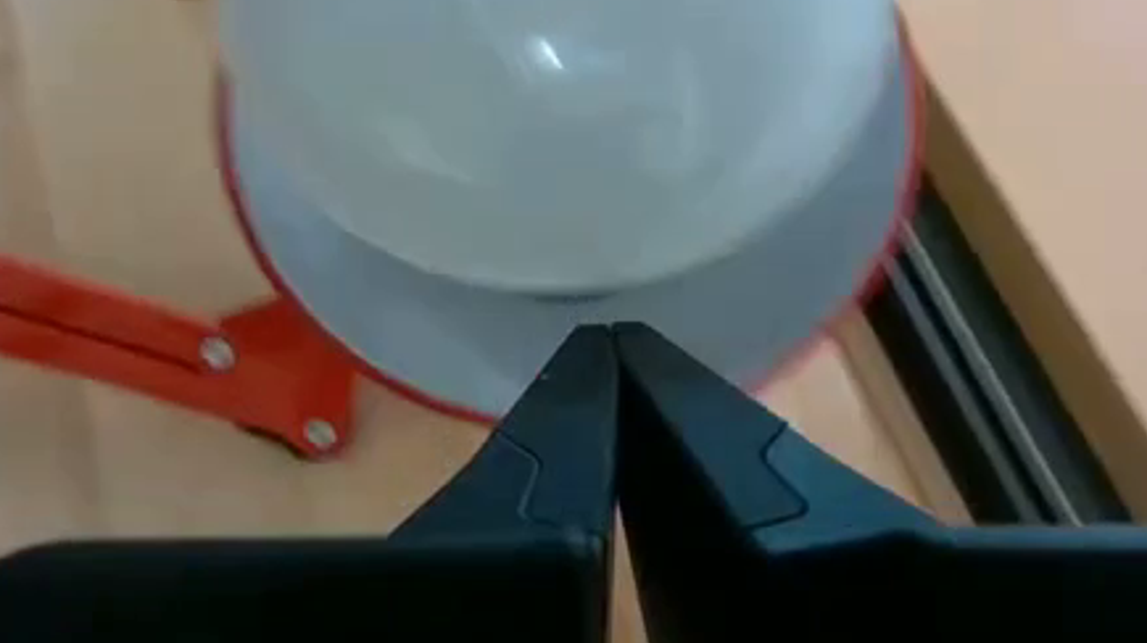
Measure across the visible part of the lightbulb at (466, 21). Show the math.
Physical size: about 8.8 cm
Opposite edges: (225, 21), (892, 21)
Size in the image = 892 - 225 = 667 px
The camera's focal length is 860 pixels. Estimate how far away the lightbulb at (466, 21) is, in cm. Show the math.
Depth = focal length * physical size / size in the image = 860 * 8.8 / 667 = 11.3 cm
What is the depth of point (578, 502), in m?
0.063
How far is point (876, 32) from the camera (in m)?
0.114
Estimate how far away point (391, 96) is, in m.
0.109
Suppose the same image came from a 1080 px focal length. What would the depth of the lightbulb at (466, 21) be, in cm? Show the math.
Depth = focal length * physical size / size in the image = 1080 * 8.8 / 667 = 14.2 cm
